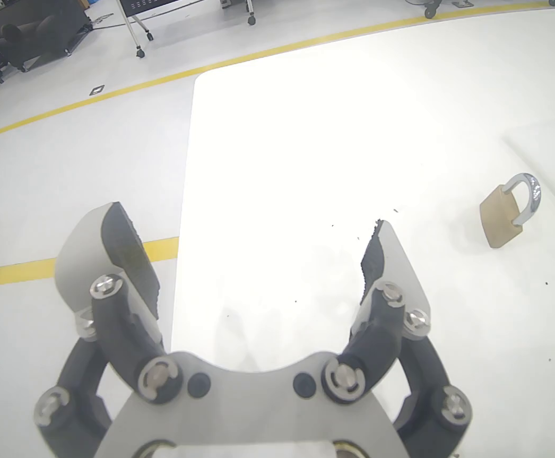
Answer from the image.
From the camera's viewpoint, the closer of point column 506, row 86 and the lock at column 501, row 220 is the lock at column 501, row 220.
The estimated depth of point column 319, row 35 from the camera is 1893 millimetres.
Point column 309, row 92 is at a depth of 368 millimetres.
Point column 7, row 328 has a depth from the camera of 1095 millimetres.
